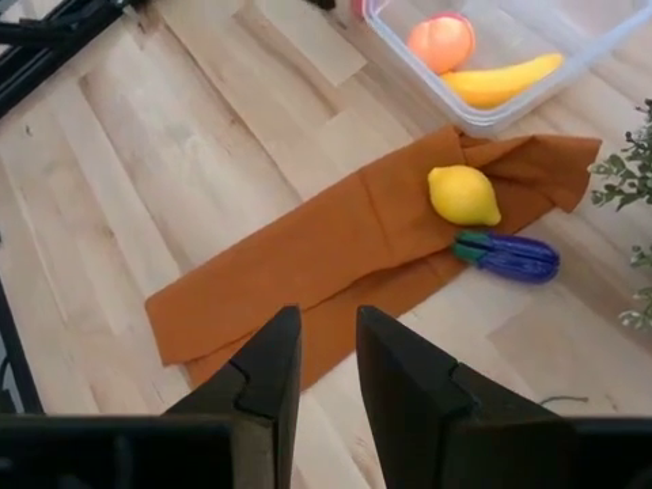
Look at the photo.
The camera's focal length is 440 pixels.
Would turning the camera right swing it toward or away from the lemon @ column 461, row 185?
Toward

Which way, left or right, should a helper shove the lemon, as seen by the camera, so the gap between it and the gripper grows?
Right

